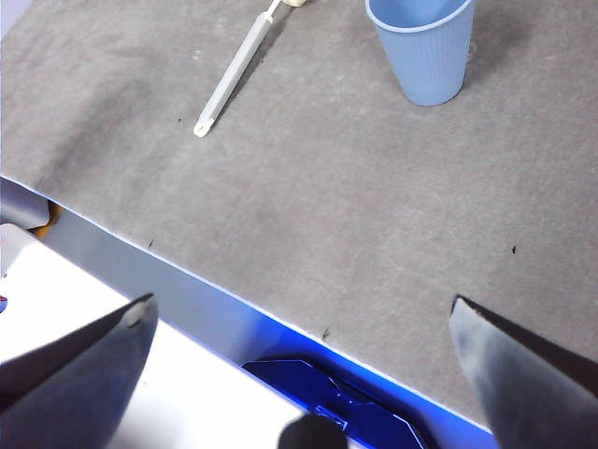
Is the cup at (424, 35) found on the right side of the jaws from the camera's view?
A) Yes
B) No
A

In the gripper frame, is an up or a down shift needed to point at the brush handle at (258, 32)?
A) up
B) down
A

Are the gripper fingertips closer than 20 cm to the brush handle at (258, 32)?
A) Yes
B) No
B

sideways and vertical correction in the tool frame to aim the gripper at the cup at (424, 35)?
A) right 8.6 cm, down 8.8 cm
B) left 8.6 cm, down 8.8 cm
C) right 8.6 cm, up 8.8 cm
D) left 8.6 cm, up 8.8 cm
C

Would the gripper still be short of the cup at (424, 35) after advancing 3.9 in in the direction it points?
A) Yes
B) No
A

